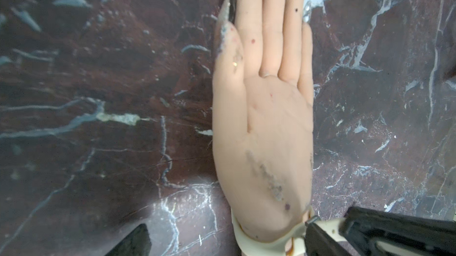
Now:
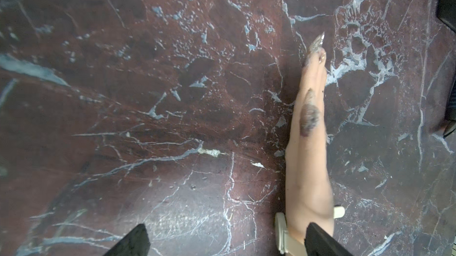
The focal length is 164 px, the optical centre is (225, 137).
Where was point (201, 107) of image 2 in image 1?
[87, 44]
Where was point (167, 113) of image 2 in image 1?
[16, 53]
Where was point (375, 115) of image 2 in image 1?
[377, 57]
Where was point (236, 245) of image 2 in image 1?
[188, 242]
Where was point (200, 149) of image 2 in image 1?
[100, 114]
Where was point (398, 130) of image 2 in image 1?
[406, 76]
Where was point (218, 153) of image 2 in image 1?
[136, 118]
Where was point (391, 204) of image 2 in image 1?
[394, 168]
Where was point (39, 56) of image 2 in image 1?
out of view
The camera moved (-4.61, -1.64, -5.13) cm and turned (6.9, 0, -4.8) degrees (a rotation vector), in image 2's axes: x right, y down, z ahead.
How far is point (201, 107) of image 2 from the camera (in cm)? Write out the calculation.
Same point in image 1: (87, 44)
Lens distortion: small, but non-square pixels can throw off triangulation
Estimated depth ≈ 14.0 cm
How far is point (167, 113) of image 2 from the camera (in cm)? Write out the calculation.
Same point in image 1: (16, 53)
Lens distortion: small, but non-square pixels can throw off triangulation
Estimated depth ≈ 13.0 cm
